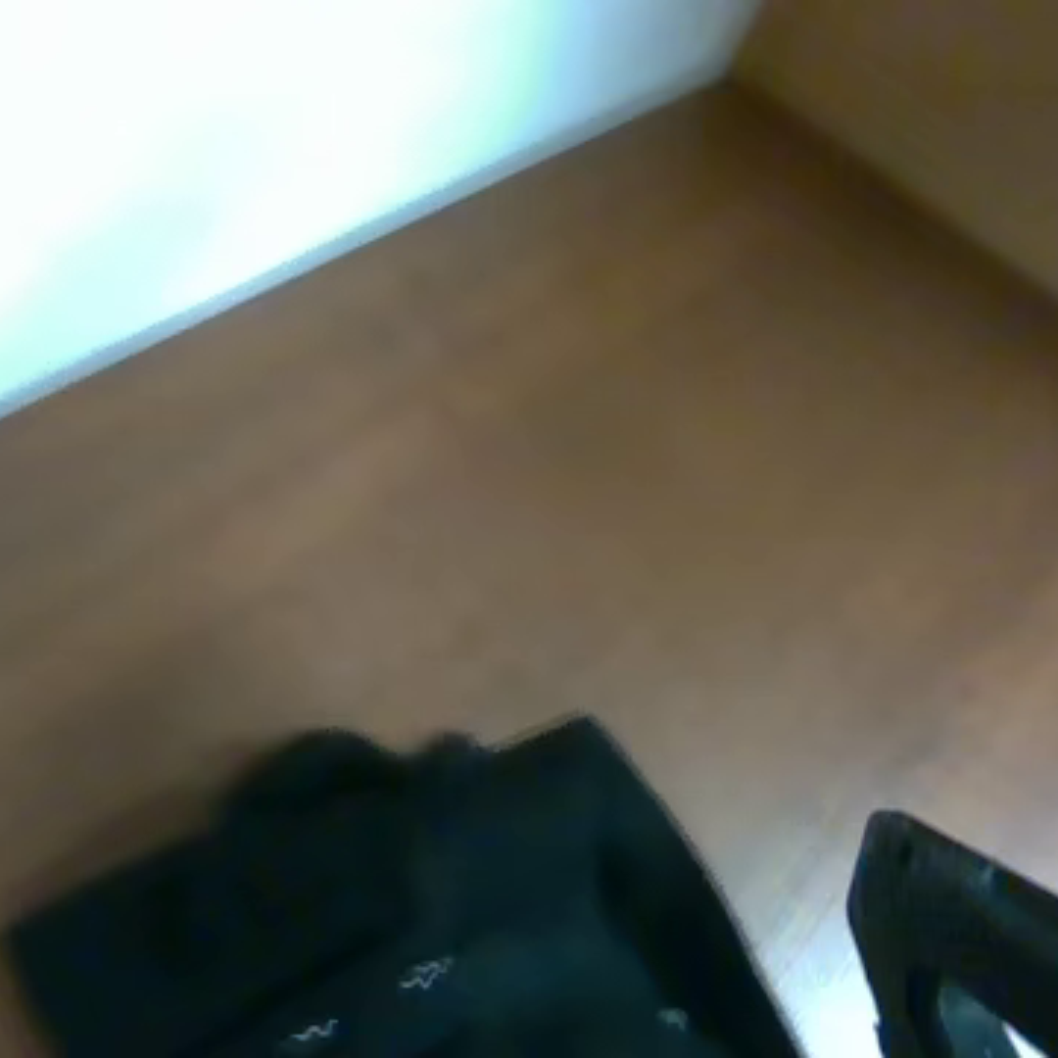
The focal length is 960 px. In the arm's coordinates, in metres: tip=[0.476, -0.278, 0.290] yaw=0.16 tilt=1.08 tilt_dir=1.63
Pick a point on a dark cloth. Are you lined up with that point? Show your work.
Dark cloth: at (445, 900)
Where the gripper would land if it went straight down: below the picture
Offset right in the picture ~ 0.060 m
Offset up in the picture ~ 0.056 m
Picture right, in the arm's axes = (cos(yaw), sin(yaw)) = (cos(0.16), sin(0.16)) = (0.987, 0.159)
Picture up, in the arm's axes = (-sin(yaw), cos(yaw)) = (-0.159, 0.987)
Move = offset right * picture right + offset up * picture up = 0.060 * (0.987, 0.159) + 0.056 * (-0.159, 0.987) = (0.050, 0.065) m
Target = tip + move = (0.476, -0.278) + (0.050, 0.065) = (0.526, -0.213) m
Distance to move = sqrt(0.050**2 + 0.065**2) = 0.082 m
Lined up (within 0.02 m)? 0.082 >= 0.02, so no
